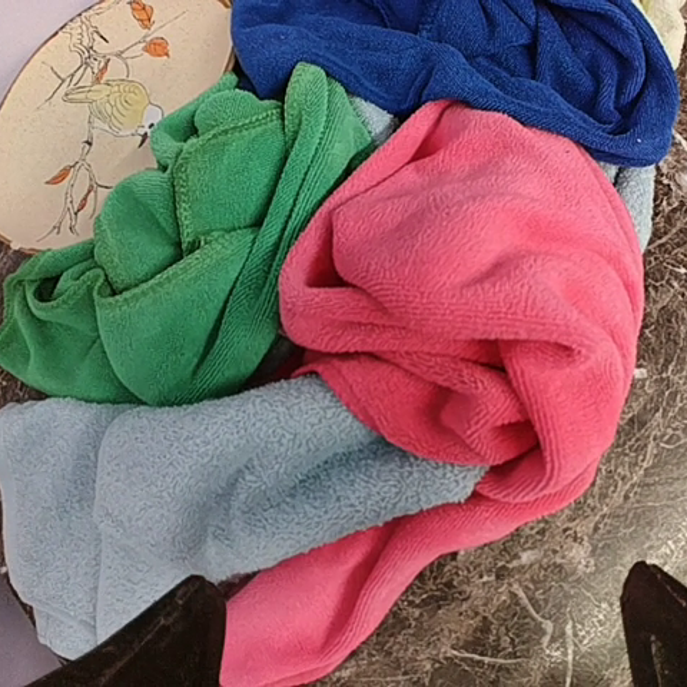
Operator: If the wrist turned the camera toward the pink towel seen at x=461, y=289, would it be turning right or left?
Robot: Right.
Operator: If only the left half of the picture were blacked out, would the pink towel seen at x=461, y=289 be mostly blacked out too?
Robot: No.
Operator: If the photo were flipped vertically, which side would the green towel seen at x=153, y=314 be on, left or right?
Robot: Left.
